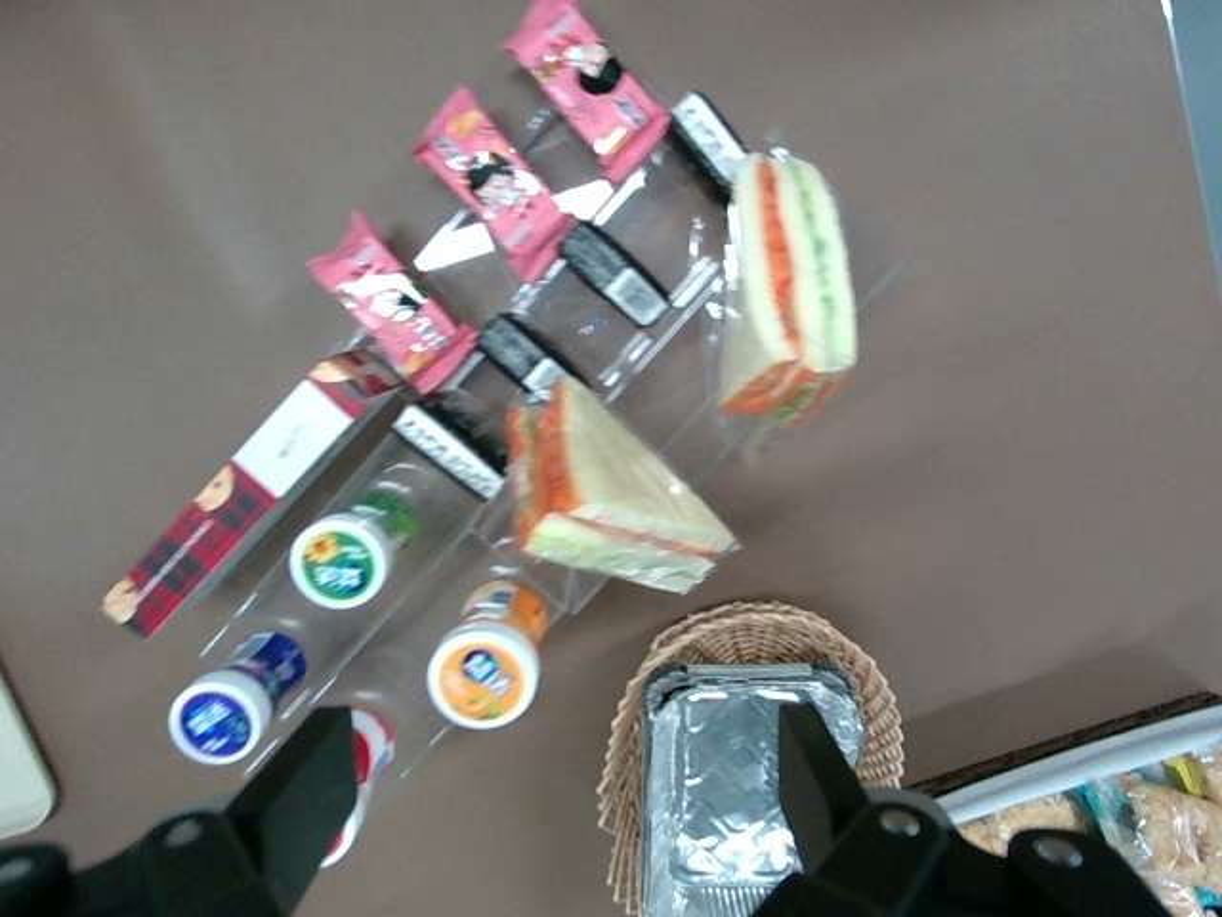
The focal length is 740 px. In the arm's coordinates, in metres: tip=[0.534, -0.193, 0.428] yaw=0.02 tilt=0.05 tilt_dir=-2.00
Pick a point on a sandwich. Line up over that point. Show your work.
Sandwich: at (604, 507)
Where the gripper would land: (608, 506)
Gap right in the image ≈ -0.002 m
Gap up in the image ≈ 0.000 m
Image right, in the arm's axes = (cos(yaw), sin(yaw)) = (cos(0.02), sin(0.02)) = (1.000, 0.020)
Image up, in the arm's axes = (-sin(yaw), cos(yaw)) = (-0.020, 1.000)
Move = gap right * image right + gap up * image up = -0.002 * (1.000, 0.020) + 0.000 * (-0.020, 1.000) = (-0.002, 0.000) m
Goal = tip + move = (0.534, -0.193) + (-0.002, 0.000) = (0.532, -0.193) m
Distance to move = sqrt((-0.002)^2 + 0.000^2) = 0.002 m
Lined up to begin with (within 0.02 m)? 0.002 < 0.02, so yes
